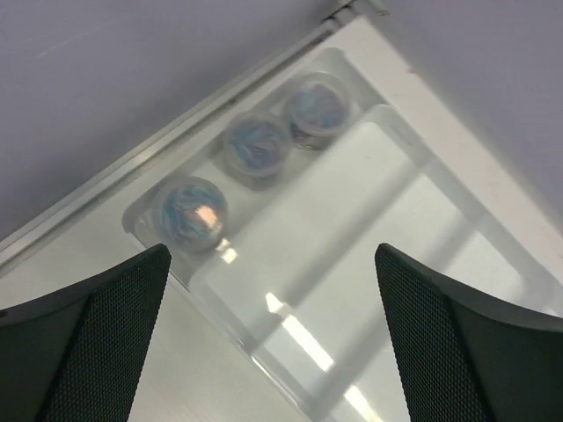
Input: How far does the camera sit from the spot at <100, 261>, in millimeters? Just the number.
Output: 301
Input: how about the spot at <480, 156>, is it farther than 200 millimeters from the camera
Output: Yes
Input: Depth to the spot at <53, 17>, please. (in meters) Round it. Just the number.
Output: 0.19
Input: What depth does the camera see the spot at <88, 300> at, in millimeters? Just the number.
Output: 90
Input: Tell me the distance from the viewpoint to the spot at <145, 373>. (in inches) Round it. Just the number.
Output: 11
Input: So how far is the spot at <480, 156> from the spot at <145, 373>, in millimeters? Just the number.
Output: 432
